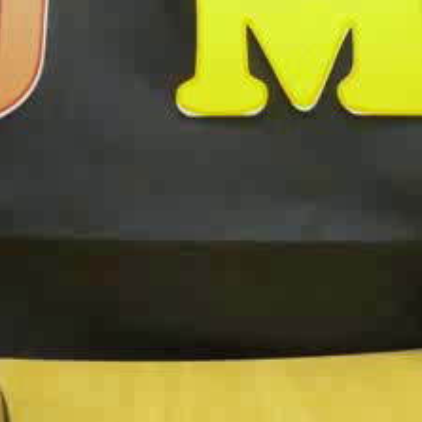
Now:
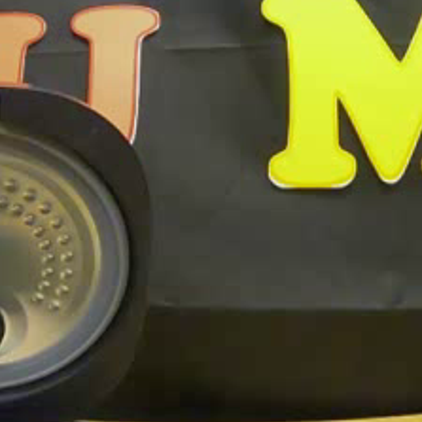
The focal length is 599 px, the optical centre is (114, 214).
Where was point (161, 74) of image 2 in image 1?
[70, 7]
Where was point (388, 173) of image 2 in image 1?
[302, 100]
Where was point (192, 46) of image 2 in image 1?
out of view
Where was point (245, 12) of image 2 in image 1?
out of view
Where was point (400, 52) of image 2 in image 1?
out of view
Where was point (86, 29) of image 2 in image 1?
out of view
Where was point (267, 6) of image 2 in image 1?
out of view
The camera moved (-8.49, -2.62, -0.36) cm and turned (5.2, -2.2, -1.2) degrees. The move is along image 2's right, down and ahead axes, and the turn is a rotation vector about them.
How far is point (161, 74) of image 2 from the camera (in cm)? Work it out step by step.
Match in image 1: (70, 7)
Lens distortion: too large to triangulate
Estimated depth ~ 74.5 cm
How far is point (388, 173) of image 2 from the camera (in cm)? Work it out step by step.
Match in image 1: (302, 100)
Lens distortion: too large to triangulate
Estimated depth ~ 65.8 cm
